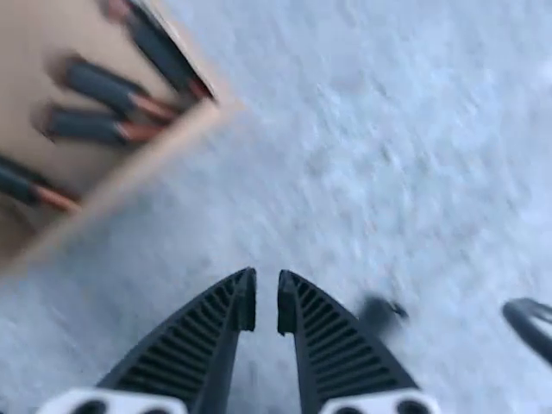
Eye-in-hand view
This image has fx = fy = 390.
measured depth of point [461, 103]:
18.9 centimeters
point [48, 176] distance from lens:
22.7 centimeters
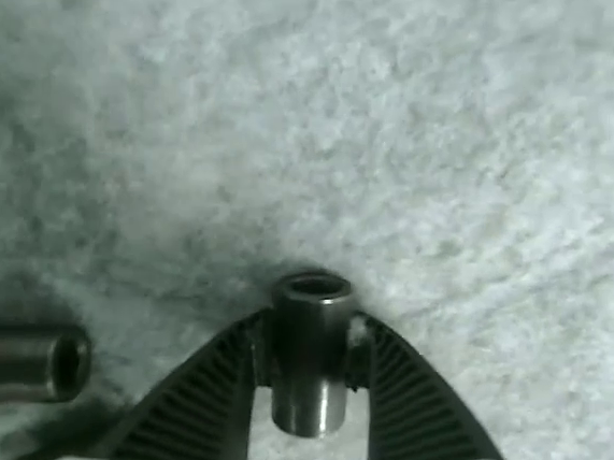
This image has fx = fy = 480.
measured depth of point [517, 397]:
11.1 centimeters
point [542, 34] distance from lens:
9.2 centimeters
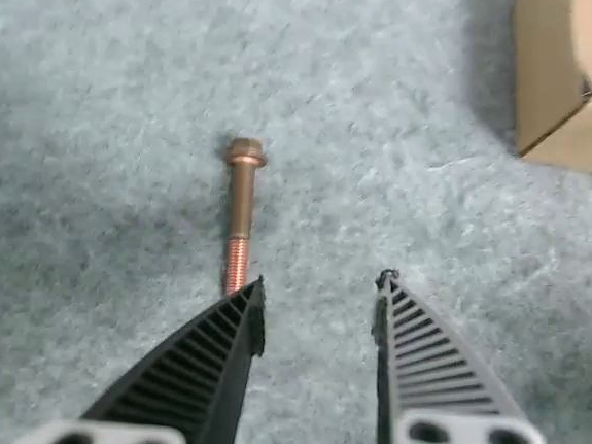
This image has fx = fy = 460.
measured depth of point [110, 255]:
20.3 centimeters
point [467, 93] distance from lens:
25.0 centimeters
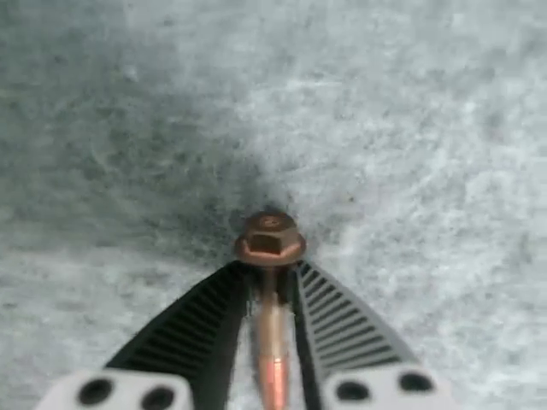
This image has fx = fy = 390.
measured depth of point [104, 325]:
12.4 centimeters
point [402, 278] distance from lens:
11.5 centimeters
